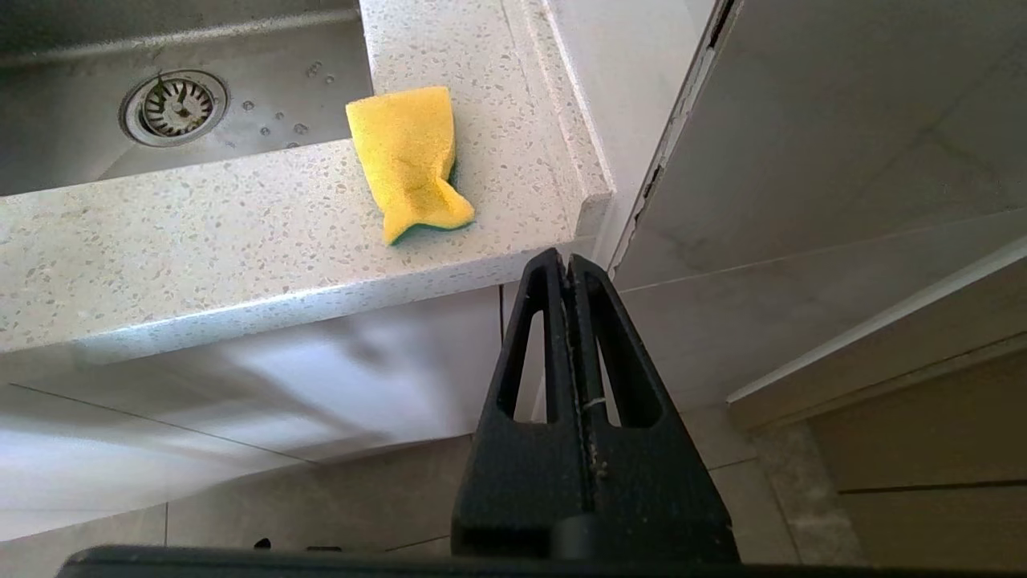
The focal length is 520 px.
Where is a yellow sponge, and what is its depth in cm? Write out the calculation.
Pixel: (401, 121)
Edges: (365, 174), (453, 152)
Apparent size = sqrt((453 - 365)**2 + (174 - 152)**2) = 91 px
Physical size ~ 4.8 cm
Depth = focal length * physical size / apparent size = 520 * 4.8 / 91 = 27.4 cm
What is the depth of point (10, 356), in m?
0.248
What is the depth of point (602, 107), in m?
0.260
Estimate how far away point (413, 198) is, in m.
0.264
